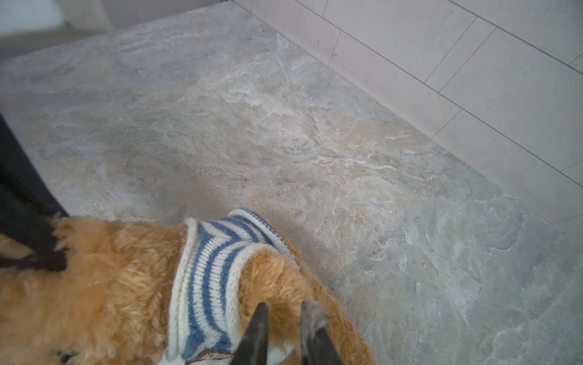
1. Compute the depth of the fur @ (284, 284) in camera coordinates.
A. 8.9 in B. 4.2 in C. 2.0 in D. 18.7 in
B
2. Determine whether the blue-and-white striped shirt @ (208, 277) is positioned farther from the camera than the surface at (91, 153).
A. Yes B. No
B
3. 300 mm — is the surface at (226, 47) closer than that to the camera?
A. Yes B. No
B
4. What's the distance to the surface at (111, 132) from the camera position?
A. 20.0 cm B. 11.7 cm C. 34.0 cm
C
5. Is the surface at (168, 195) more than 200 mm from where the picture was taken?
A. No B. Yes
B
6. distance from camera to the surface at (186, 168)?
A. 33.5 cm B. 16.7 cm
A
